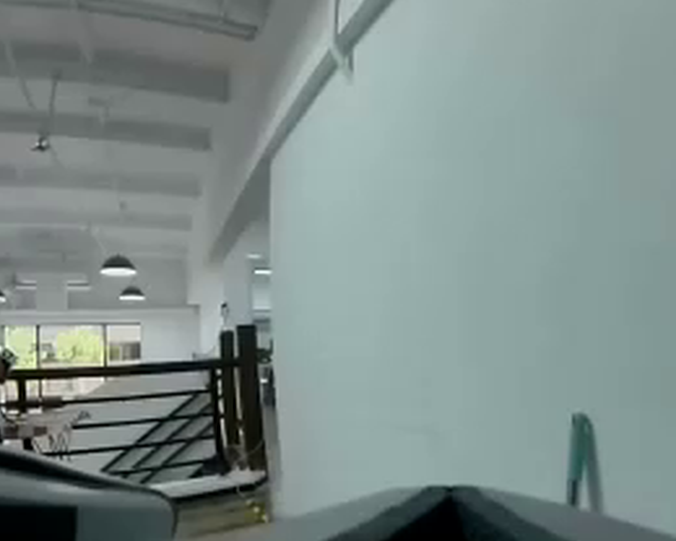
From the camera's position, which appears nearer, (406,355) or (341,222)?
(406,355)

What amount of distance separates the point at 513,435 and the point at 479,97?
62.6cm

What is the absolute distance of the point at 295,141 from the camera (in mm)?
1769

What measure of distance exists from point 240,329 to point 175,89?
8.197 feet

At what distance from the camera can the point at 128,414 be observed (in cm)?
377.6

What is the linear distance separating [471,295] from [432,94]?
46.7 cm

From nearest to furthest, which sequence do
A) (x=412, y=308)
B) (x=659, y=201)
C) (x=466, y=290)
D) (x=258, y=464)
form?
(x=659, y=201)
(x=466, y=290)
(x=412, y=308)
(x=258, y=464)

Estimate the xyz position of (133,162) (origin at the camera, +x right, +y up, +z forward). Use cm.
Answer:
(-274.5, 140.3, 518.4)

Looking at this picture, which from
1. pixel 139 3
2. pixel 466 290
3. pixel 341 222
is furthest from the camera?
pixel 139 3

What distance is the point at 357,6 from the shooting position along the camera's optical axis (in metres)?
1.115

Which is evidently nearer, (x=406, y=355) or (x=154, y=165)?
(x=406, y=355)

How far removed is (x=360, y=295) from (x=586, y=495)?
76.9 centimetres

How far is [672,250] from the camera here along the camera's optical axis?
0.352m

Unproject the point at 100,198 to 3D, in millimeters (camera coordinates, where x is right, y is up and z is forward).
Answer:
(-3670, 1075, 5931)

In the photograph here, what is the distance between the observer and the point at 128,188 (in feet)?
18.720

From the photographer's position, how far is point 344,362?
3.919 feet

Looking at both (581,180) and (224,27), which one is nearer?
(581,180)

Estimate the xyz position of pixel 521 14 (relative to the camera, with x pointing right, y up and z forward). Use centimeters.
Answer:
(30.3, 47.4, 58.7)

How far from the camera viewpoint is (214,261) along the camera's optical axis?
4.868 metres

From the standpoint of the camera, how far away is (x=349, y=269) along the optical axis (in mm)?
1175

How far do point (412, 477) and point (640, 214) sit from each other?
2.464 ft

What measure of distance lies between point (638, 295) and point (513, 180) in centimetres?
29.0

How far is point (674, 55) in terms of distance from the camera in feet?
1.120
